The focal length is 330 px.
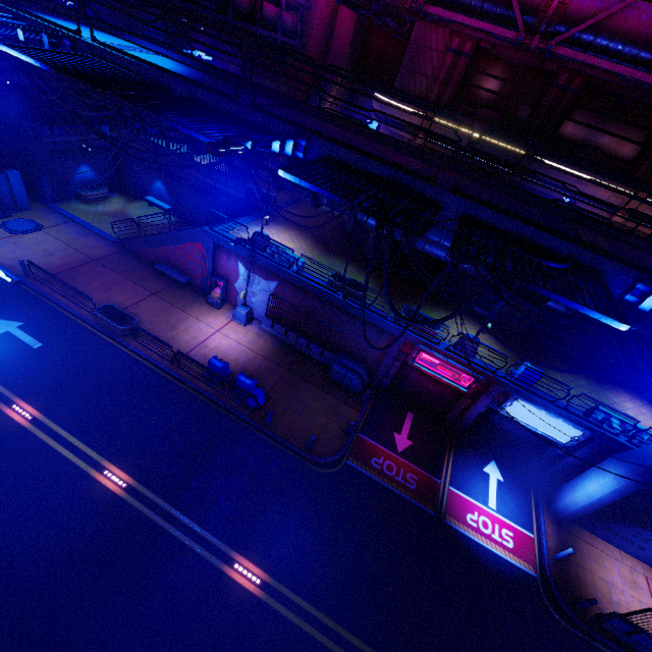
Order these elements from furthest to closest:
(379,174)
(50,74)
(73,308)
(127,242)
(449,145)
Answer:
1. (127,242)
2. (73,308)
3. (449,145)
4. (50,74)
5. (379,174)

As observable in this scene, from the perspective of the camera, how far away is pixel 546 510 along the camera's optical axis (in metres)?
16.7

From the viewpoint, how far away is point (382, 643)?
11.2 metres

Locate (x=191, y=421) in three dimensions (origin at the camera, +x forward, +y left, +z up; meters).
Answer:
(15.30, 6.33, -4.47)

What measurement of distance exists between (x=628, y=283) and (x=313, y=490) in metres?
13.1

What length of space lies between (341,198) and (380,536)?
1389 centimetres

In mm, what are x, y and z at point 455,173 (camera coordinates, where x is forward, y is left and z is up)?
(9773, -3894, 4566)

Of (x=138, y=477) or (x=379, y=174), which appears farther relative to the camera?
(x=138, y=477)

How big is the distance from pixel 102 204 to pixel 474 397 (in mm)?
31181

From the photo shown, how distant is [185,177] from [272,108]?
19.6 metres

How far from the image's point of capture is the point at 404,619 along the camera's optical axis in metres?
11.9

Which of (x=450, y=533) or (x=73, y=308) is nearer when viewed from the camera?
(x=450, y=533)

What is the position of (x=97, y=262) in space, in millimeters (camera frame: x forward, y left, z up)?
(21484, 15073, 4196)

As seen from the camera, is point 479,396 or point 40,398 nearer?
point 40,398

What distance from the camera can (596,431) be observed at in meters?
15.3

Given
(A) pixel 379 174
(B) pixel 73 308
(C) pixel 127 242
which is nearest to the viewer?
(A) pixel 379 174

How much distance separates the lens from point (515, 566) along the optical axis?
47.1 ft

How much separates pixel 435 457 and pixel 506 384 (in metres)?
5.36

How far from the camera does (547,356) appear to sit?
19.7 m

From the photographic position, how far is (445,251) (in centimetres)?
971

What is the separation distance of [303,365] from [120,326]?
10014 millimetres

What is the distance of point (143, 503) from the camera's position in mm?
12359

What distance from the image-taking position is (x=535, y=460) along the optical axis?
59.6ft
